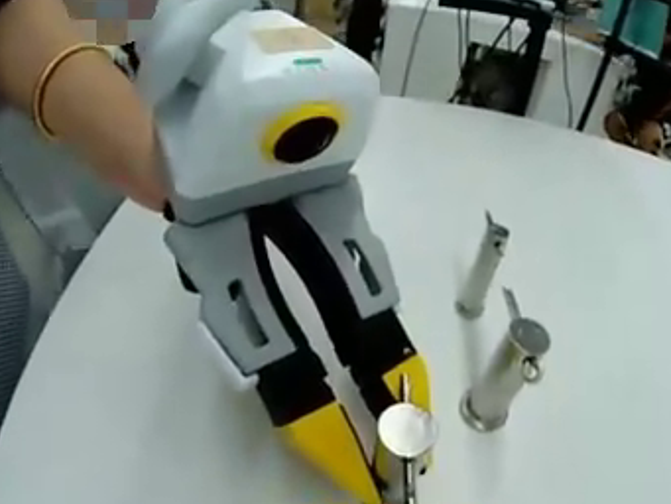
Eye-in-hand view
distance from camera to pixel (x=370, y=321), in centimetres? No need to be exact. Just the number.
16
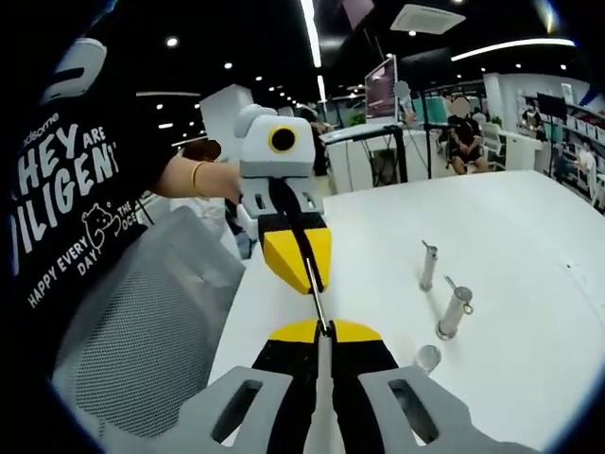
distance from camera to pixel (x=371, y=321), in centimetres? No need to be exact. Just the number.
21
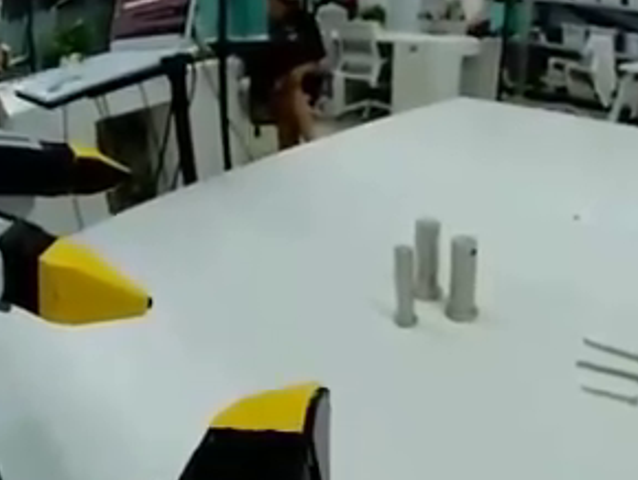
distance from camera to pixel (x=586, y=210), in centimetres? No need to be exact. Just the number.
49
